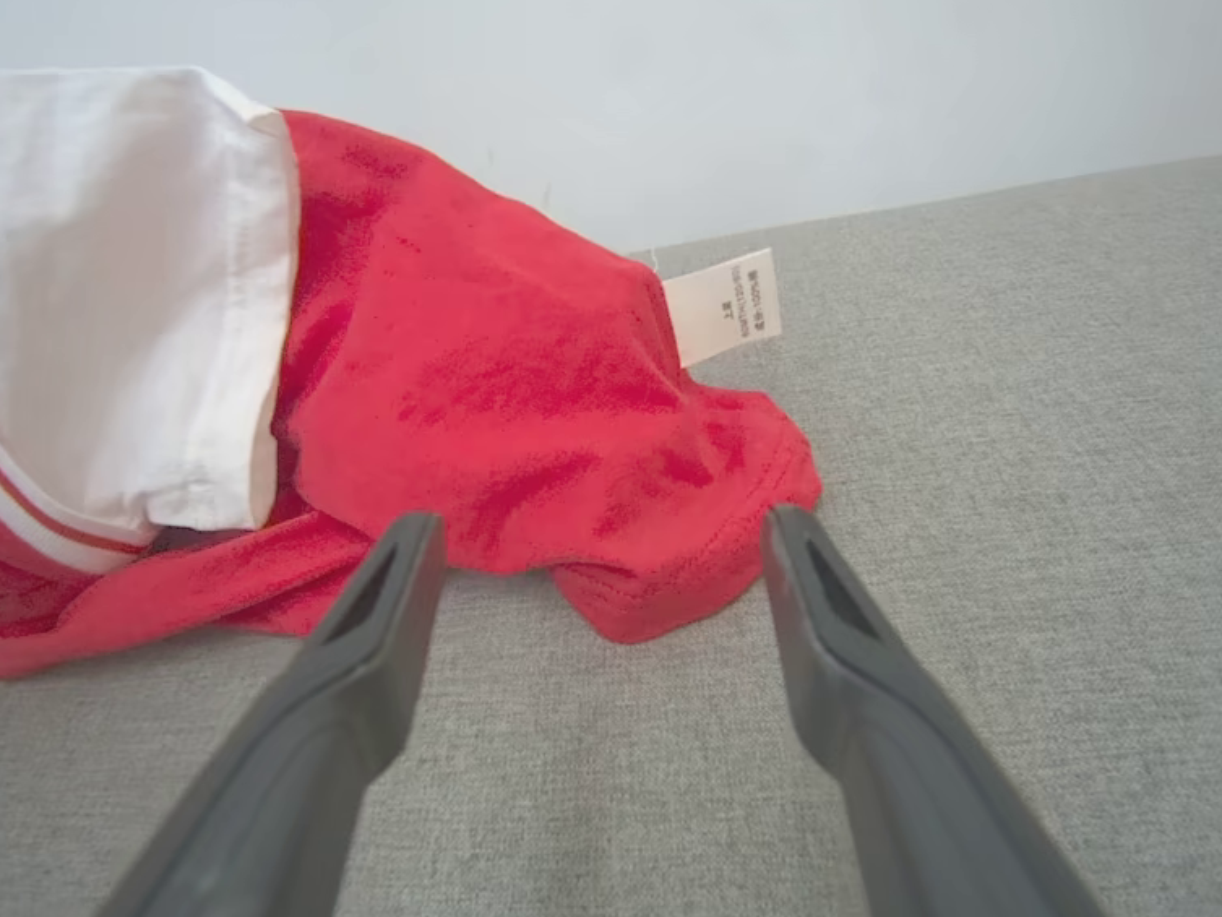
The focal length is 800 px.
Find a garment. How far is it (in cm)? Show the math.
Location: (34, 318)
Edges: (203, 73), (205, 623)
Size in the image = sqrt((205 - 203)^2 + (623 - 73)^2) = 550 px
Physical size ≈ 14.6 cm
Distance from the camera = focal length * physical size / size in the image = 800 * 14.6 / 550 = 21.2 cm
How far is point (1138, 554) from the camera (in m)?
0.191
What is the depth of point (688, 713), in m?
0.181
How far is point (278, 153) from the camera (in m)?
0.209
